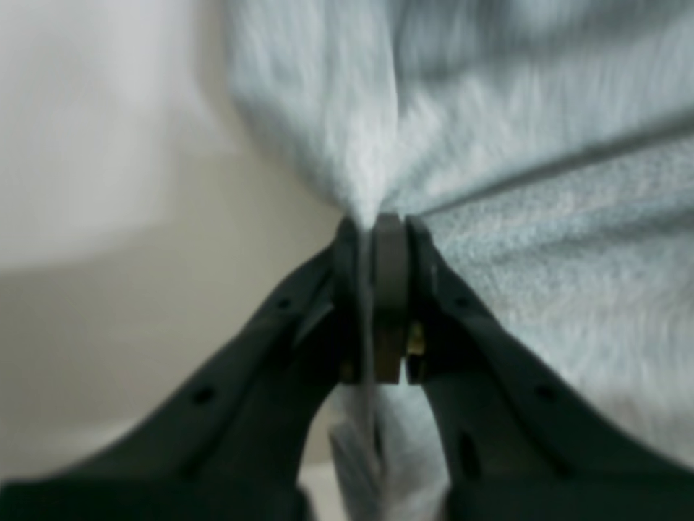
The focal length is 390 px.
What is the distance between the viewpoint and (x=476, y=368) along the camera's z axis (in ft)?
0.232

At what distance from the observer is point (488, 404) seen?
0.066 m

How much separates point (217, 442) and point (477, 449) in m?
0.046

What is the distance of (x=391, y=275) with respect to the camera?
94mm

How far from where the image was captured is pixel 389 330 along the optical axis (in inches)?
3.64

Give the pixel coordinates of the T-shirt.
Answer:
[596,216]

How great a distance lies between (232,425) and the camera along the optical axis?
6.0 cm

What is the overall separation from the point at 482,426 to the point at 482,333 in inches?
0.66

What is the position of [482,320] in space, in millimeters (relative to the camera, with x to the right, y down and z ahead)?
(28, 12, 78)

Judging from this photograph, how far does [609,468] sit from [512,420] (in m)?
0.013

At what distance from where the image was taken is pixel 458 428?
8.0 cm

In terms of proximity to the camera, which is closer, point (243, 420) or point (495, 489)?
point (495, 489)

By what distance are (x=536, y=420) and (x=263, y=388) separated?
43mm

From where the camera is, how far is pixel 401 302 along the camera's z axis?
9.1 cm

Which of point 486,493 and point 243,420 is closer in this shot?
point 486,493

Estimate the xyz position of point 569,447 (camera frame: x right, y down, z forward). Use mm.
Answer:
(30, 25, 51)

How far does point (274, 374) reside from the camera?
0.235ft
